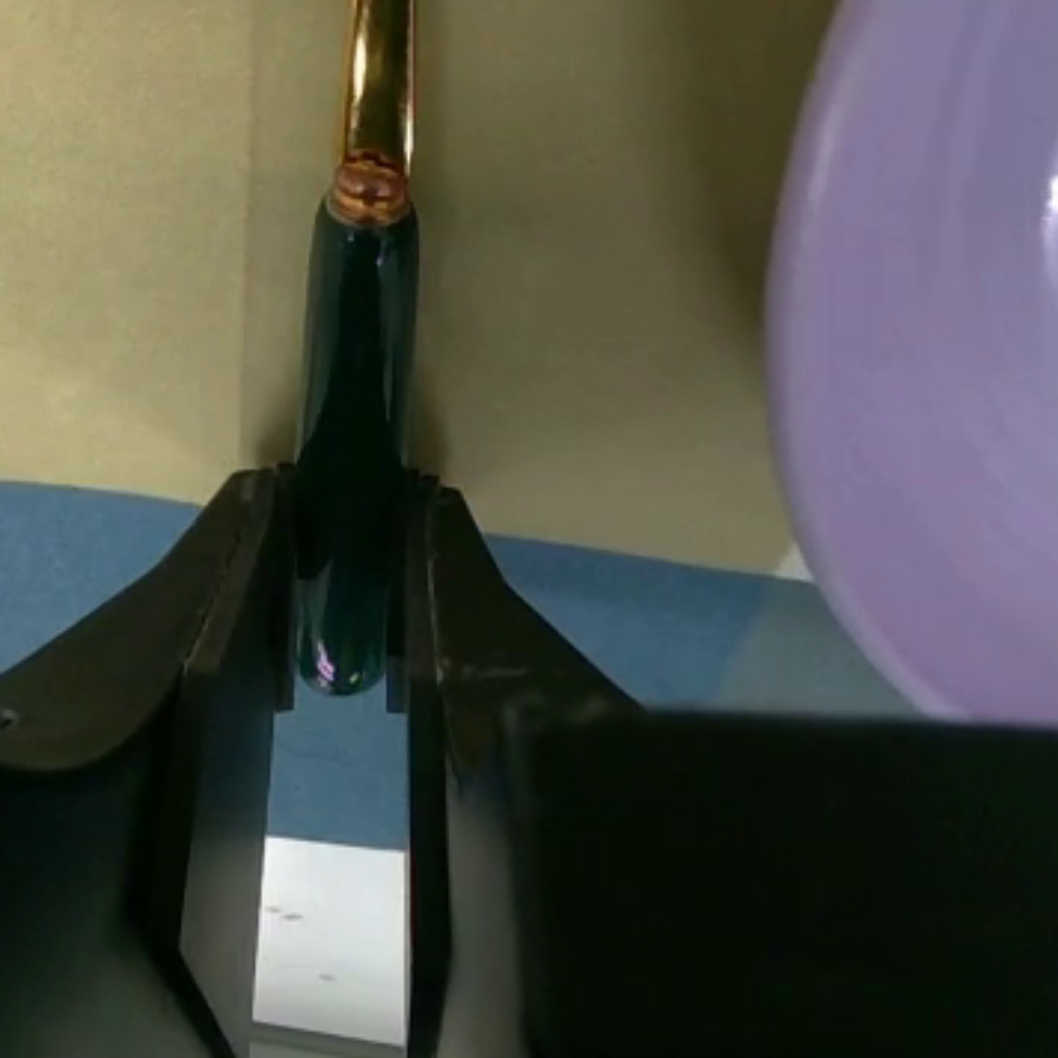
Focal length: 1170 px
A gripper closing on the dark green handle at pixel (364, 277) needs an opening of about 12mm.
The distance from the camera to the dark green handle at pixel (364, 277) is 119mm.
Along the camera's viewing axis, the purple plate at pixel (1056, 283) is 116mm out.
